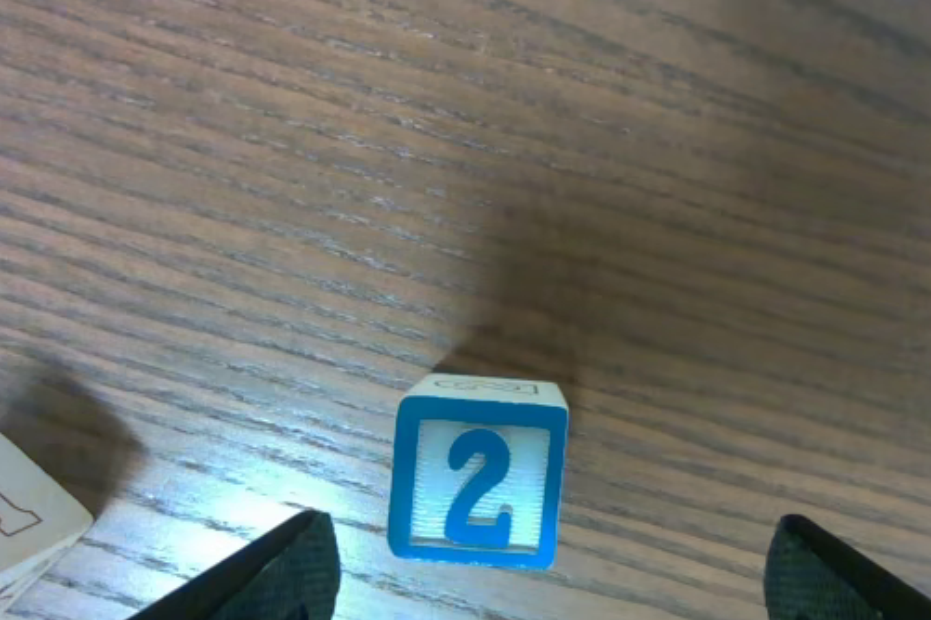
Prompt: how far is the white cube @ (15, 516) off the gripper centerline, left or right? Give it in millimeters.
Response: 102 mm left

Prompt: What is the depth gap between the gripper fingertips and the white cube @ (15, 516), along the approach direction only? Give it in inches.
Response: ~0.7 in

